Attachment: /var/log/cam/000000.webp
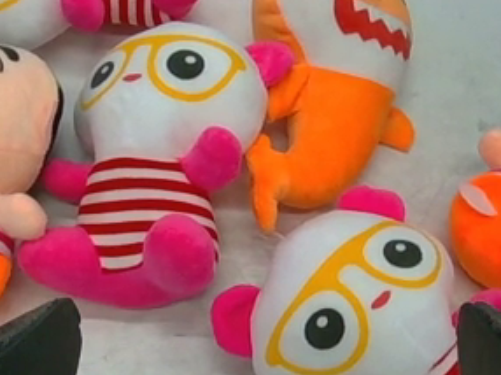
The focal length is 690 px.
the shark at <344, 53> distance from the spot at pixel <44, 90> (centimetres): 18.7
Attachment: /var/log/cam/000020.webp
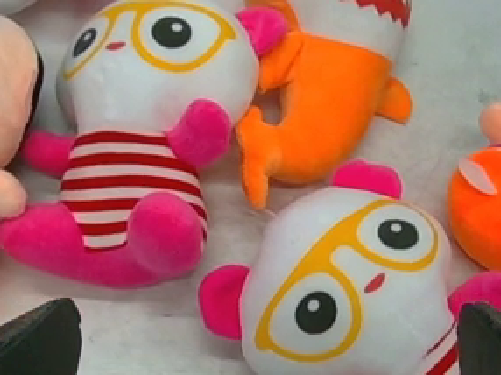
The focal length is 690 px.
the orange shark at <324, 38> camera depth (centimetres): 43.1
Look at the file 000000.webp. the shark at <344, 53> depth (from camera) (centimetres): 45.1
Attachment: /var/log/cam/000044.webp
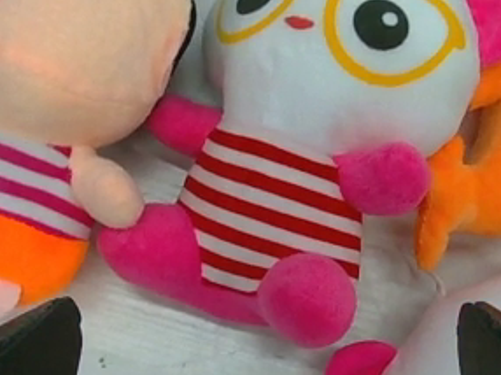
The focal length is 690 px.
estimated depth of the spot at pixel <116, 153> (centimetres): 34.4
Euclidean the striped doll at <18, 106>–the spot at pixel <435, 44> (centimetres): 16.1
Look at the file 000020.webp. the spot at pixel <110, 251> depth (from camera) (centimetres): 37.4
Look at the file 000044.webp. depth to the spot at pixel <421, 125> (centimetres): 27.4
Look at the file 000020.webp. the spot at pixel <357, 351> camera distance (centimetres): 33.0
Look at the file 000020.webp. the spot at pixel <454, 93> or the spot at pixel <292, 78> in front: spot at pixel <292, 78>
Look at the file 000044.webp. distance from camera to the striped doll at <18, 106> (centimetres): 26.8
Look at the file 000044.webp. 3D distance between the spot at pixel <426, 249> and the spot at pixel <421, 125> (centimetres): 5.6
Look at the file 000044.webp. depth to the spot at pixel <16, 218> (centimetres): 27.0
